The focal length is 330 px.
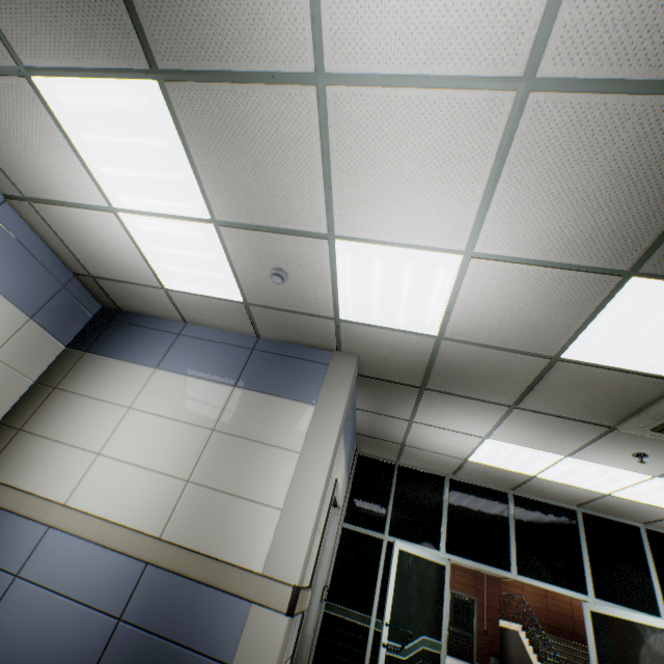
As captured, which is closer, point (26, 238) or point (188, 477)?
point (188, 477)

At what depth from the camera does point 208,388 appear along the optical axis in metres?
3.63

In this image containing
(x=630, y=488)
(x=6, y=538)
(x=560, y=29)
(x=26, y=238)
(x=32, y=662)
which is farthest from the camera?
(x=630, y=488)

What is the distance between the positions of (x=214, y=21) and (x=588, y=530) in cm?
779

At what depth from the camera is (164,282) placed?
11.9ft

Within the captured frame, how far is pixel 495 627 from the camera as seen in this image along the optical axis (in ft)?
47.3

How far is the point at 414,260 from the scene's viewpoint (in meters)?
2.51

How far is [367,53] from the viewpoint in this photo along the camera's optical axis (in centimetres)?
161

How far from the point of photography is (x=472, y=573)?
1558 centimetres

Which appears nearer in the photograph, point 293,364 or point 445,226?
point 445,226

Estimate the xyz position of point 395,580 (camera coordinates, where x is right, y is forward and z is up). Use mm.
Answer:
(942, 4902, -3669)

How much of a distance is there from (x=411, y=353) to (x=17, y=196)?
413 centimetres

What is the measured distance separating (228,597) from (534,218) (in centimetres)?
342

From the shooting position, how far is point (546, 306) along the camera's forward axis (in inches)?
99.0

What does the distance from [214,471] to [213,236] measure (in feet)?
7.03

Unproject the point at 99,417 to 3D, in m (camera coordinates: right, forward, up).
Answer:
(-2.45, 3.49, -0.90)

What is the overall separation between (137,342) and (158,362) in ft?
1.51

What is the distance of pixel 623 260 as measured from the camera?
6.82ft

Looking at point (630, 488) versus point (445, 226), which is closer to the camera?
point (445, 226)

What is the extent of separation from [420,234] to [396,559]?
4.95 meters

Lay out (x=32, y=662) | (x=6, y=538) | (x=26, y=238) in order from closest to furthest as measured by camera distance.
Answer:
1. (x=32, y=662)
2. (x=6, y=538)
3. (x=26, y=238)

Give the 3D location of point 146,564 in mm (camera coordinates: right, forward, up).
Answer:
(-1496, 2682, -1881)

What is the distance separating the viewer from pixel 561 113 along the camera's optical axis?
62.7 inches
